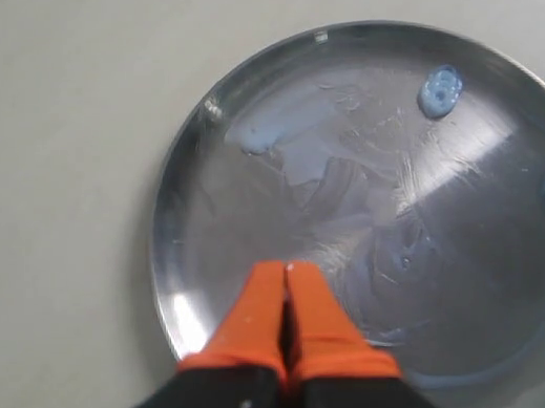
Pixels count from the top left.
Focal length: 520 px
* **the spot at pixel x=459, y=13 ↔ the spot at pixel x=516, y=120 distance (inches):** 3.2
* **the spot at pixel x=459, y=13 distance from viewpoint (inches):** 13.0
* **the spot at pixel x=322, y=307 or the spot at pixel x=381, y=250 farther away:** spot at pixel x=381, y=250
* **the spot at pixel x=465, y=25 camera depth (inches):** 12.9
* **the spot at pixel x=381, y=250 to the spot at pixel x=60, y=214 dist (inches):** 7.9
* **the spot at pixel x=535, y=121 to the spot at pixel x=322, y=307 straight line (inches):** 10.3
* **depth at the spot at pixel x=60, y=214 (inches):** 13.1
